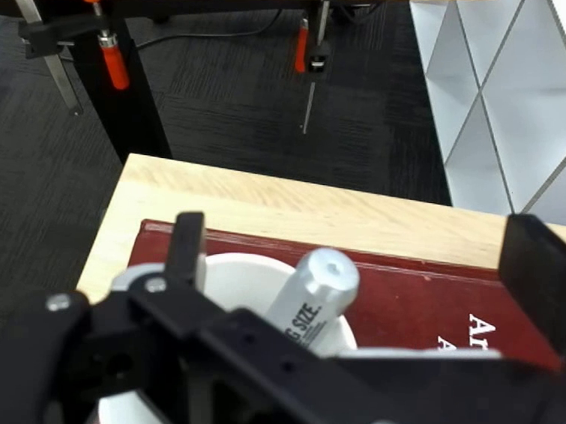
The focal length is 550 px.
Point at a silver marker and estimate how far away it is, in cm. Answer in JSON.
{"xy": [312, 300], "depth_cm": 17.2}
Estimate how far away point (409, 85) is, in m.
1.524
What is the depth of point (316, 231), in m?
0.368
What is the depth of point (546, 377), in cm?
9.0
